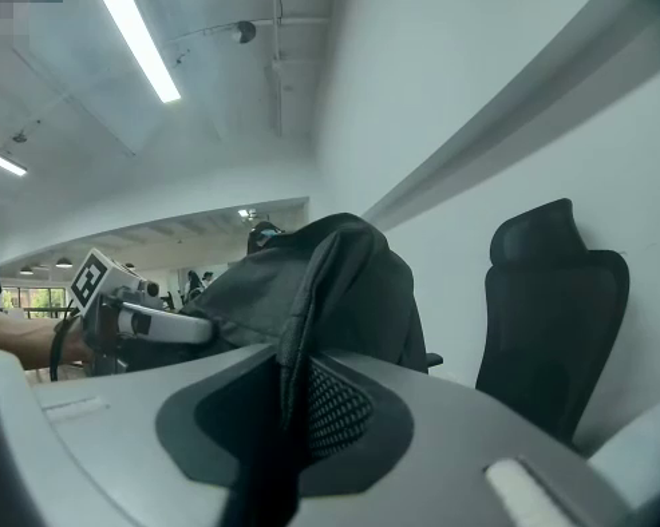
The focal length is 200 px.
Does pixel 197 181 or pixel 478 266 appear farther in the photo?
pixel 197 181

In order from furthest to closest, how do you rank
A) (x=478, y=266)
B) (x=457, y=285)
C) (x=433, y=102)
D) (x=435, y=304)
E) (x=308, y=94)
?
(x=308, y=94) → (x=435, y=304) → (x=457, y=285) → (x=478, y=266) → (x=433, y=102)

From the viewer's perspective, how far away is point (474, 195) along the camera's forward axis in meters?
0.798

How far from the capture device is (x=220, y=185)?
2372mm

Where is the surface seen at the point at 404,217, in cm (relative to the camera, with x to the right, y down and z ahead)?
(51.1, -30.5, 133.8)

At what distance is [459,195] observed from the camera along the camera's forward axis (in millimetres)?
877

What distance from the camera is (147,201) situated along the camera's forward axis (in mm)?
2125

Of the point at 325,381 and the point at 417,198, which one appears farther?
the point at 417,198

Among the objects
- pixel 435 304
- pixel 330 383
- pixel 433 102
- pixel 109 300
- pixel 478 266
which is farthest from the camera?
pixel 435 304

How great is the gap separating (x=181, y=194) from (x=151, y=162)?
0.842 m

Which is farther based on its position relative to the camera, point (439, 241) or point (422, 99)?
point (439, 241)

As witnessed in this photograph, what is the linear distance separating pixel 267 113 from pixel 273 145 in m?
0.467

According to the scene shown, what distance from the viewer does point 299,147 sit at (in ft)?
8.661

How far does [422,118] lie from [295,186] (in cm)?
212.0

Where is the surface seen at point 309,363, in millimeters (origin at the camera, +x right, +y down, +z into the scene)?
(-9, 51, 99)

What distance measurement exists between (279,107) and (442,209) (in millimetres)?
2351

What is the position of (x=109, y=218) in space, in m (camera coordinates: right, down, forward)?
(-3.377, -0.653, 1.966)

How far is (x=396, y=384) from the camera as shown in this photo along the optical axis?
0.073 meters

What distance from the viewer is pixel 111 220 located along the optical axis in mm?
1980

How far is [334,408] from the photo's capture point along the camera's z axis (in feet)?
0.277

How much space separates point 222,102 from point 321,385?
2981mm

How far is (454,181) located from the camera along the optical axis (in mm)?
882

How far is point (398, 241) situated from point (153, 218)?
10.116 feet
